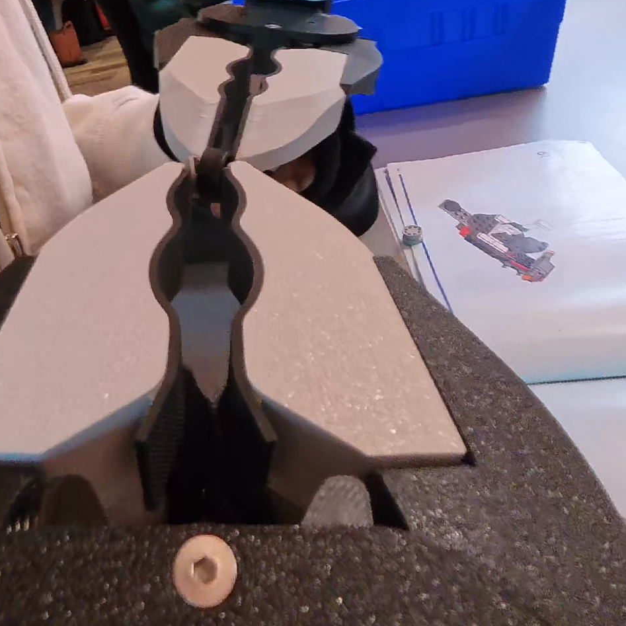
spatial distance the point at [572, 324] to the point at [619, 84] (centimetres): 29
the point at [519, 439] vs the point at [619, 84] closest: point at [519, 439]
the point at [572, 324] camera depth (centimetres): 26
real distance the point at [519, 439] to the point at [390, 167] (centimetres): 33
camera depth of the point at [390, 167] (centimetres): 38
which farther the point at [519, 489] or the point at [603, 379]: point at [603, 379]
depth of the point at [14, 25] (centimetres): 23
